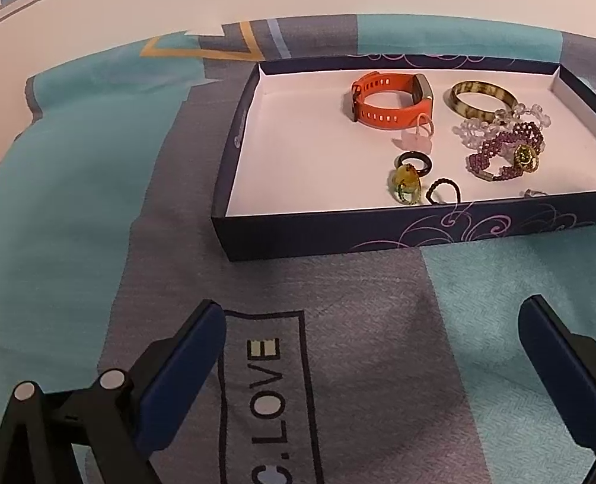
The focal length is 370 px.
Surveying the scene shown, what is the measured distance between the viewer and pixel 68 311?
177 mm

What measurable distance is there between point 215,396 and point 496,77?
33.4 cm

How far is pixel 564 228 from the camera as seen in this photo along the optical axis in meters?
0.172

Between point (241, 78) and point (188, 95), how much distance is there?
0.054 m

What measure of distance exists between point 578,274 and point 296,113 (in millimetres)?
229

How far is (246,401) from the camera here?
5.59 inches

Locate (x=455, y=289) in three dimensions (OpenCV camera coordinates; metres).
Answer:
(0.075, 0.025, 0.164)

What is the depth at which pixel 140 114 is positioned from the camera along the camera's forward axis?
318 millimetres

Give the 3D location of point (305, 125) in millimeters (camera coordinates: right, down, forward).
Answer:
(4, -86, 261)

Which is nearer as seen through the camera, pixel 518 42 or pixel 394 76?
pixel 394 76

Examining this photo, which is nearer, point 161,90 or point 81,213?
point 81,213

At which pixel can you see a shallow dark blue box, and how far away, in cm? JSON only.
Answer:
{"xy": [386, 234], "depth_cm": 17.3}

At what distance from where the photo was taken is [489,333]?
14.6 cm

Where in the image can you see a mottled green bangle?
[484,98]

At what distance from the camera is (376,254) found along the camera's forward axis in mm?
183

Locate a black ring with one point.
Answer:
[414,163]

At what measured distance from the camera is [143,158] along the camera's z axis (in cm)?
26.4

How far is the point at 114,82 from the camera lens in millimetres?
361

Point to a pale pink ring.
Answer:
[418,133]

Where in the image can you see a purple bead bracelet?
(504,154)

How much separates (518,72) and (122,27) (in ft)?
1.430

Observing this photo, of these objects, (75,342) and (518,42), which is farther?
(518,42)

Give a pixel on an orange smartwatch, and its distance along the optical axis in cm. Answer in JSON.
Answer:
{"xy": [392, 98], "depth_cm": 27.6}
